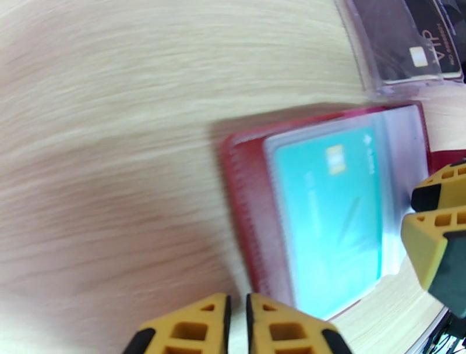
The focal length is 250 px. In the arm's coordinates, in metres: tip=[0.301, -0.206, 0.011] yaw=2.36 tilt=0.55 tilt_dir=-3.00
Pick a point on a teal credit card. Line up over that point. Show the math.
Teal credit card: at (329, 215)
Where the gripper would land: (235, 295)
Error right in the image ~ 0.040 m
Error up in the image ~ 0.034 m
Image right, in the arm's axes = (cos(yaw), sin(yaw)) = (cos(2.36), sin(2.36)) = (-0.710, 0.704)
Image up, in the arm's axes = (-sin(yaw), cos(yaw)) = (-0.704, -0.710)
Move = error right * image right + error up * image up = 0.040 * (-0.710, 0.704) + 0.034 * (-0.704, -0.710) = (-0.052, 0.004) m
Target = tip + move = (0.301, -0.206) + (-0.052, 0.004) = (0.249, -0.202) m
Distance to move = sqrt((-0.052)**2 + 0.004**2) = 0.052 m
Already lined up (within 0.02 m)? 0.052 >= 0.02, so no
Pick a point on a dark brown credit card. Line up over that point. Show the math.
Dark brown credit card: at (413, 41)
Where the gripper would land: (235, 295)
Error right in the image ~ 0.083 m
Error up in the image ~ 0.122 m
Image right, in the arm's axes = (cos(yaw), sin(yaw)) = (cos(2.36), sin(2.36)) = (-0.710, 0.704)
Image up, in the arm's axes = (-sin(yaw), cos(yaw)) = (-0.704, -0.710)
Move = error right * image right + error up * image up = 0.083 * (-0.710, 0.704) + 0.122 * (-0.704, -0.710) = (-0.145, -0.028) m
Target = tip + move = (0.301, -0.206) + (-0.145, -0.028) = (0.156, -0.234) m
Distance to move = sqrt((-0.145)**2 + (-0.028)**2) = 0.148 m
Already lined up (within 0.02 m)? 0.148 >= 0.02, so no
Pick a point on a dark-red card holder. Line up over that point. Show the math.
Dark-red card holder: at (250, 222)
Where the gripper would land: (235, 295)
Error right in the image ~ 0.004 m
Error up in the image ~ 0.033 m
Image right, in the arm's axes = (cos(yaw), sin(yaw)) = (cos(2.36), sin(2.36)) = (-0.710, 0.704)
Image up, in the arm's axes = (-sin(yaw), cos(yaw)) = (-0.704, -0.710)
Move = error right * image right + error up * image up = 0.004 * (-0.710, 0.704) + 0.033 * (-0.704, -0.710) = (-0.026, -0.021) m
Target = tip + move = (0.301, -0.206) + (-0.026, -0.021) = (0.275, -0.227) m
Distance to move = sqrt((-0.026)**2 + (-0.021)**2) = 0.033 m
Already lined up (within 0.02 m)? 0.033 >= 0.02, so no
